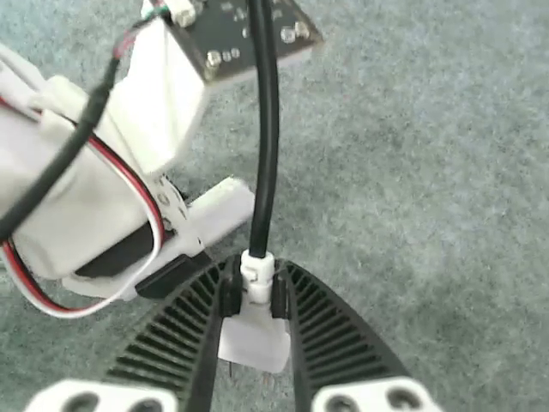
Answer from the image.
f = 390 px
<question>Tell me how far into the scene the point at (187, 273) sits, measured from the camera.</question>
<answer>15.5 cm</answer>
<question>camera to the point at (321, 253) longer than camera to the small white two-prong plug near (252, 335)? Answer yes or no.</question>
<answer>yes</answer>
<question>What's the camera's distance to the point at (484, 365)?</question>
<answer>21.2 cm</answer>
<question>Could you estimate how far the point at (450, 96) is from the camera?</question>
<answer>26.8 cm</answer>
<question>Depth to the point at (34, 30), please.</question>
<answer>29.7 cm</answer>
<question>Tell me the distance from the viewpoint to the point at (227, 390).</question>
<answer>20.8 cm</answer>
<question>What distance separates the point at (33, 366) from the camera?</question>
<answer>20.8 cm</answer>
